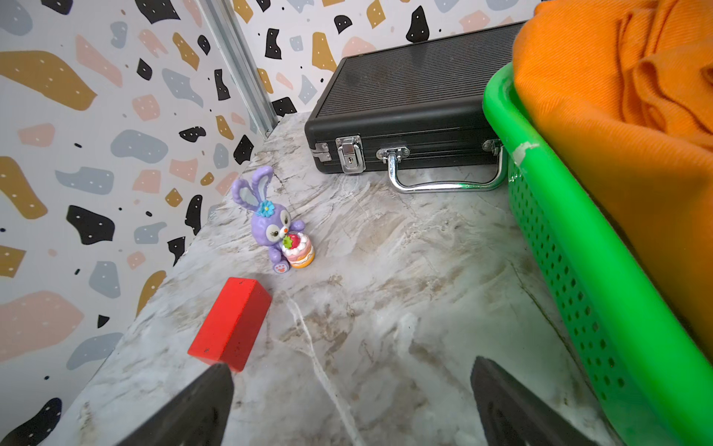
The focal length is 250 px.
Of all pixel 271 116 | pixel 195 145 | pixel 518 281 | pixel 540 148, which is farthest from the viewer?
pixel 271 116

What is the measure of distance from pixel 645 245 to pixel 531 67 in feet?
0.365

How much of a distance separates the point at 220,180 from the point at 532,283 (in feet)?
1.429

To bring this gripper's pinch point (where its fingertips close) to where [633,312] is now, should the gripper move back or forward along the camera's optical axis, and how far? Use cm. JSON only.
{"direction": "back", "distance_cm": 2.1}

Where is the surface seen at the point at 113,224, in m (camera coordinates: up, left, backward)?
(0.002, 0.274, -0.284)

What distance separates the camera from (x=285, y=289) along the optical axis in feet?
0.718

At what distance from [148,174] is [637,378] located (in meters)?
0.441

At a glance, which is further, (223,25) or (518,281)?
(223,25)

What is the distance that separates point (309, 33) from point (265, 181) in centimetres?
30.3

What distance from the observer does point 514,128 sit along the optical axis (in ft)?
0.444

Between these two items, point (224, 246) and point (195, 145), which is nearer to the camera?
point (224, 246)

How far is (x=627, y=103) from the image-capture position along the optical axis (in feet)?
0.474

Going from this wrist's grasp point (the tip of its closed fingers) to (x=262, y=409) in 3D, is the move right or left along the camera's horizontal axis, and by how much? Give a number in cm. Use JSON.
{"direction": "left", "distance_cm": 6.0}

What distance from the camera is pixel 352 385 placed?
16.1cm

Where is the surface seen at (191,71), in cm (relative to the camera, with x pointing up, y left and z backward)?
(21.7, 24.3, -37.3)

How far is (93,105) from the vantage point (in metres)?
0.269

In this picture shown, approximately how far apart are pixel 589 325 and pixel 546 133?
9.2cm

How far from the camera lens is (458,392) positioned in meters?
0.147

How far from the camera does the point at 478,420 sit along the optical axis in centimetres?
13.7

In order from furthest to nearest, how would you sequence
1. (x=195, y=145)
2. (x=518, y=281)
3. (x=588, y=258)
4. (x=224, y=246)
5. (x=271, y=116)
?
(x=271, y=116) → (x=195, y=145) → (x=224, y=246) → (x=518, y=281) → (x=588, y=258)

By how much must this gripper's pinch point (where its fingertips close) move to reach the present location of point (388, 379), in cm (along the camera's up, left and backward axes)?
(-4.1, -2.2, -6.4)

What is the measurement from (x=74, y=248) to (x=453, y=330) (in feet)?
1.198

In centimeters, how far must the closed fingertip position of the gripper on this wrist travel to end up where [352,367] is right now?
8.3

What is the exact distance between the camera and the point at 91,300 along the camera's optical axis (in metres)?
0.264

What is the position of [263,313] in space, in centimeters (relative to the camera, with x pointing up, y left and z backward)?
(-6.6, 7.3, -20.3)

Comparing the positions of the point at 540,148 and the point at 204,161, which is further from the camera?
the point at 204,161

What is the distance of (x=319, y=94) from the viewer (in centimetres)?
44.1
